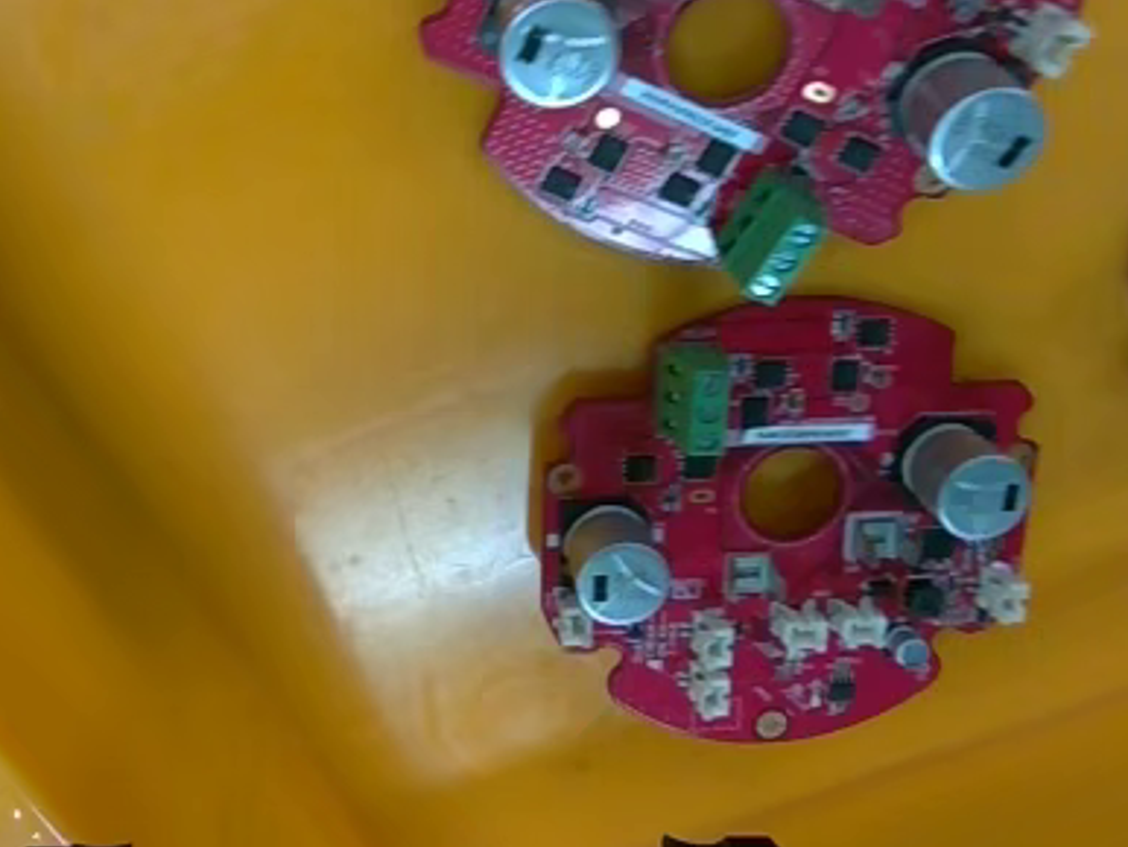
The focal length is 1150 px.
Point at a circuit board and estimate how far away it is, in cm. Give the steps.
Position in the image: (661, 503)
Endpoints: (545, 519), (1024, 519)
Size in the image = 1024 - 545 = 479 px
Physical size ~ 8.2 cm
Distance from the camera = focal length * physical size / size in the image = 1150 * 8.2 / 479 = 19.7 cm
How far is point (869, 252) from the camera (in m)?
0.20
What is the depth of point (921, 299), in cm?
20.0
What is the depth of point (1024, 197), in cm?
19.1
